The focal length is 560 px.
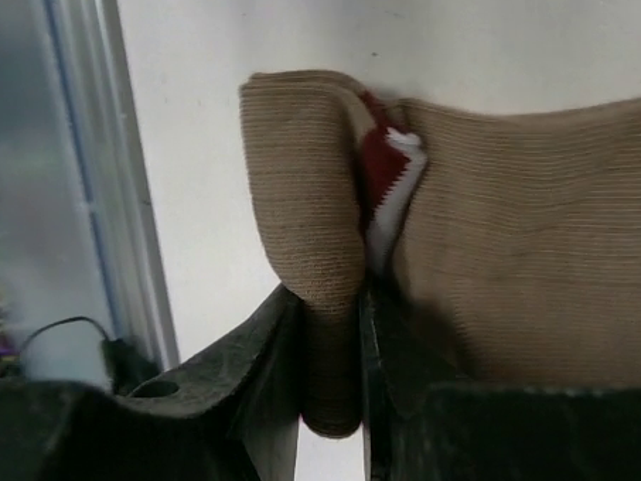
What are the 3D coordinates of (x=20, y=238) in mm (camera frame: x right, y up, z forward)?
(-278, 2, 531)

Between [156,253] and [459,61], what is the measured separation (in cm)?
20.4

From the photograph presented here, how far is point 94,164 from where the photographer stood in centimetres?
31.1

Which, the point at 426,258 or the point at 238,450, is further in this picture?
the point at 426,258

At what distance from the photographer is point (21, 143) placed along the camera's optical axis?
0.43 m

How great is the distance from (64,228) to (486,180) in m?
0.35

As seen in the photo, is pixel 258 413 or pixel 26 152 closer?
pixel 258 413

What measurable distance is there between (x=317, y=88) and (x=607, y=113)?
59 millimetres

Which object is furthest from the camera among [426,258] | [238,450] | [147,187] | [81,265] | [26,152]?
[26,152]

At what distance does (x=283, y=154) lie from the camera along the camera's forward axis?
0.407ft

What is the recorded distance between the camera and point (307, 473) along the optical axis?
222mm

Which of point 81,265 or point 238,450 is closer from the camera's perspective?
point 238,450

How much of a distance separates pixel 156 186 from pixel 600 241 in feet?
0.68

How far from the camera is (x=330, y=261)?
4.93 inches

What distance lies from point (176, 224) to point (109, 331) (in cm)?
14.9

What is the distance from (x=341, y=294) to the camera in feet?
0.42

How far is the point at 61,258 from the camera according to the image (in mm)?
427

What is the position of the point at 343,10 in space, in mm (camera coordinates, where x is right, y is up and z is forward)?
(6, 59, 140)

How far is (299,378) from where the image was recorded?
13.6 cm

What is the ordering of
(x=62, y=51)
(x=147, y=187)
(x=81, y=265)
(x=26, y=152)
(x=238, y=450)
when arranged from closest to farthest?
(x=238, y=450) < (x=147, y=187) < (x=62, y=51) < (x=81, y=265) < (x=26, y=152)

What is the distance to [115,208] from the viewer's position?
0.30 m

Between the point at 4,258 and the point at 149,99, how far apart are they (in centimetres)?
47.8

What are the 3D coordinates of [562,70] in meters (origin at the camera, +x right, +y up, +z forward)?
(0.046, 0.032, 0.101)
